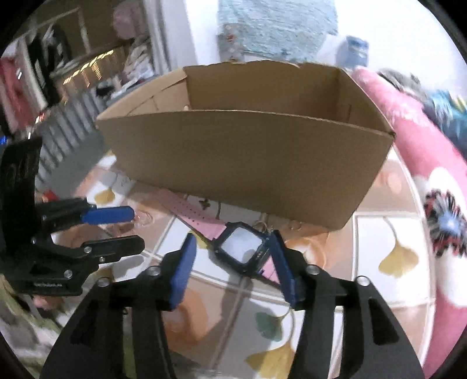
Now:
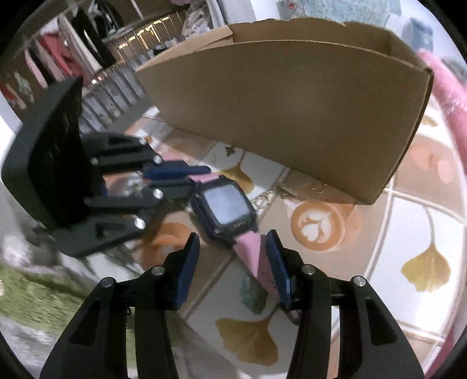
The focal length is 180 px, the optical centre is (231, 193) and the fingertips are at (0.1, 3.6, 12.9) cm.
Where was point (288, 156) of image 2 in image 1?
[262, 203]
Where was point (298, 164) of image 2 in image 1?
[273, 209]
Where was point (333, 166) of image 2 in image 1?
[307, 207]
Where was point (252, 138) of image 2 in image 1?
[223, 189]
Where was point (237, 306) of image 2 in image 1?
[259, 340]
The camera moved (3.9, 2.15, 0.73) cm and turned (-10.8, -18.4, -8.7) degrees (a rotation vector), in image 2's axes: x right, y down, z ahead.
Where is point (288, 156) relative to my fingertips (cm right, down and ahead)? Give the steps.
In image 1: (262, 203)
Lens distortion: small
With the camera's turn undone = (262, 203) rotated by (10.8, 18.4, 8.7) degrees = (328, 178)
Parallax in x = 328 − 288 = 40 px
Pixels from centre = 328 − 231 = 97 px
Depth = (focal length × move right − pixels from centre × move ahead) / parallax = (180 × 3.9 − 97 × 0.73) / 40 = (702 − 70.81) / 40 = 631.19 / 40 = 15.8 cm
Right of the camera ≈ 5.2 cm
Down from the camera ≈ -3.4 cm
From the fingertips = (right, down, depth) − fingertips = (5.2, -3.4, 15.8) − (0.1, 3.6, 12.9) = (5.1, -7.0, 2.9) cm
Between the fingers? no
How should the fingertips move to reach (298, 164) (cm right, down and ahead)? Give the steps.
In image 1: (273, 209)
Lens distortion: small
With the camera's turn undone = (273, 209) rotated by (10.8, 18.4, 8.7) degrees = (340, 187)
Parallax in x = 340 − 298 = 42 px
Pixels from centre = 340 − 231 = 109 px
Depth = (focal length × move right − pixels from centre × move ahead) / parallax = (180 × 3.9 − 109 × 0.73) / 42 = (702 − 79.57) / 42 = 622.43 / 42 = 14.8 cm
Right of the camera ≈ 5.8 cm
Down from the camera ≈ -2.5 cm
From the fingertips = (right, down, depth) − fingertips = (5.8, -2.5, 14.8) − (0.1, 3.6, 12.9) = (5.7, -6.1, 1.9) cm
Between the fingers? no
